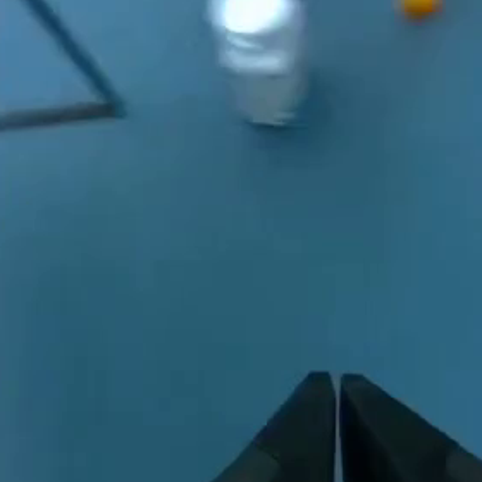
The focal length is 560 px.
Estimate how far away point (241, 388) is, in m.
0.326
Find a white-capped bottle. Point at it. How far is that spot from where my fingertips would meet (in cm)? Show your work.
Where the fingertips would meet: at (337, 397), depth ≈ 11.0 cm
White-capped bottle: at (255, 11), depth ≈ 28.3 cm
Ahead = object depth - fingertip depth = 28.3 - 11.0 = 17.3 cm
Right of the fingertips ≈ -2.5 cm
Down from the fingertips ≈ -16.6 cm
Distance = √(ahead² + right² + down²) = √(17.3² + (-2.5)² + (-16.6)²) = 24.1 cm
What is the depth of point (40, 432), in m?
0.339
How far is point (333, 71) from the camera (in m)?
0.366
